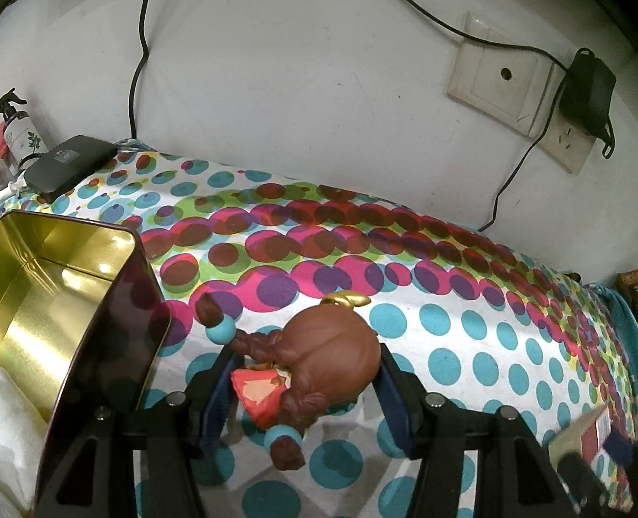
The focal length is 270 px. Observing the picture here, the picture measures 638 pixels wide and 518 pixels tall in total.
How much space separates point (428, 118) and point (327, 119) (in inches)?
3.38

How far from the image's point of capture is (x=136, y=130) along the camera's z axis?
229 mm

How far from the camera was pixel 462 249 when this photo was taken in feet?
0.719

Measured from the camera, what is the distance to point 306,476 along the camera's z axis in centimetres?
8.6

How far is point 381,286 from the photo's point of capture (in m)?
0.170

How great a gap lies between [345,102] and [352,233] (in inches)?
4.38

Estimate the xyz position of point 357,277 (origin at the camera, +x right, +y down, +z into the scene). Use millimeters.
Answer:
(25, 12, 171)

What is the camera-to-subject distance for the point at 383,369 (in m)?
0.094

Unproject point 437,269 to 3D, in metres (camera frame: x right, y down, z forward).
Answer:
(0.092, 0.007, 0.192)

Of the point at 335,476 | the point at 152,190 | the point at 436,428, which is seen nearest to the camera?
the point at 436,428

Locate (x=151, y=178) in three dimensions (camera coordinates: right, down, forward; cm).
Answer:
(-16.1, -8.2, 21.4)

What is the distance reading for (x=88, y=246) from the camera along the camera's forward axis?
0.102 meters

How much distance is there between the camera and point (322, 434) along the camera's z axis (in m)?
0.101

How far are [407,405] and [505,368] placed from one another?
0.409 ft

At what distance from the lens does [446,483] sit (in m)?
0.039

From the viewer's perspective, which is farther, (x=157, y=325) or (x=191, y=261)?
(x=191, y=261)

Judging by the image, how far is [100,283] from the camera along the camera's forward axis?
0.396 ft

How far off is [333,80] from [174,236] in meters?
0.173

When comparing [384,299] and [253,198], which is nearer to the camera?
[384,299]

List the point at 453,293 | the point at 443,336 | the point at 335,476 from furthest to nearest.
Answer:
1. the point at 453,293
2. the point at 443,336
3. the point at 335,476

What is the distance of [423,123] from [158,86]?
256 mm

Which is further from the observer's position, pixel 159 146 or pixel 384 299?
pixel 159 146

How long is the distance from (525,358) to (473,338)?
0.057 meters
